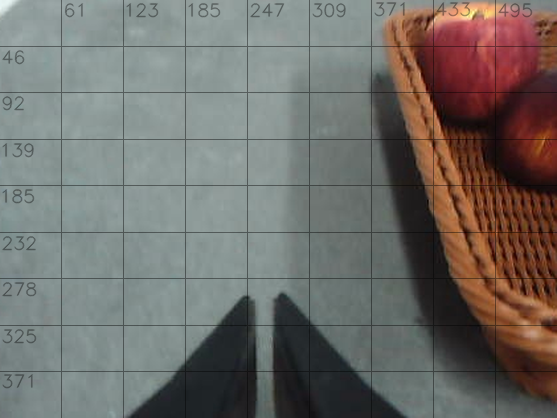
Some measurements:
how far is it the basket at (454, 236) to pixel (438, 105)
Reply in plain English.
About 6.8 in apart.

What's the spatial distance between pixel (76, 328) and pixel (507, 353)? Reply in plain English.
Looks like 6.8 in.

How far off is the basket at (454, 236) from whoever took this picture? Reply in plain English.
That's 8.7 in.

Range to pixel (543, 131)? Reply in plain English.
The depth is 12.1 in.

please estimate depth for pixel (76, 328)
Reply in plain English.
About 10.1 in from the camera.

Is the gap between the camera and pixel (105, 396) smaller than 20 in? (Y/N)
Y

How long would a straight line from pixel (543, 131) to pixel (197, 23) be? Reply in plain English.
They're about 13.4 in apart.

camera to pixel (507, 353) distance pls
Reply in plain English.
Approximately 8.8 in.

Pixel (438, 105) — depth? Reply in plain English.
Looks like 14.7 in.

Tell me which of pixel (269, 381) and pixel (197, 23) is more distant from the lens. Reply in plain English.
Pixel (197, 23), it's more distant.

